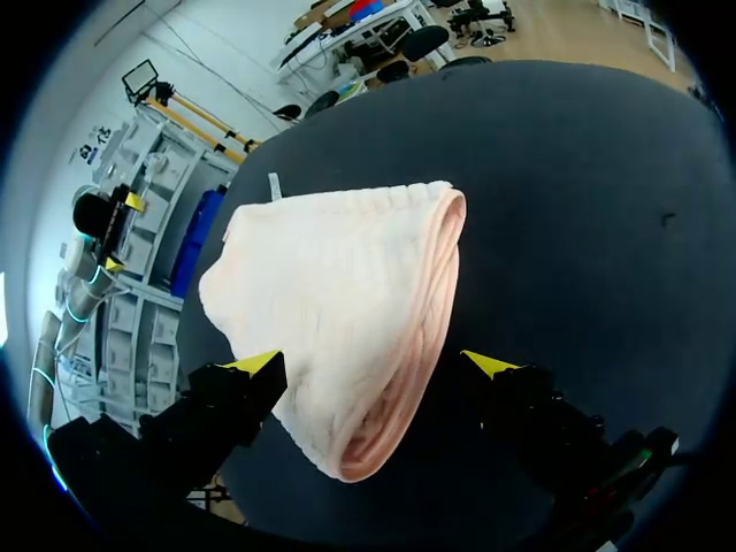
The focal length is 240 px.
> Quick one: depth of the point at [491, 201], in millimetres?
I'd estimate 144 millimetres.
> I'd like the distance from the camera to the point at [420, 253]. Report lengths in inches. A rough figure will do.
About 5 inches from the camera.
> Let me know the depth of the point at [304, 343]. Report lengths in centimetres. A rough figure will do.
15 centimetres from the camera.
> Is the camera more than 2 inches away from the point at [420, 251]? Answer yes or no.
yes
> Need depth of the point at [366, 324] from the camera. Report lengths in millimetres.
131 millimetres or so.
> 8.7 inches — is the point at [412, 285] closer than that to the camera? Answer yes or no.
yes
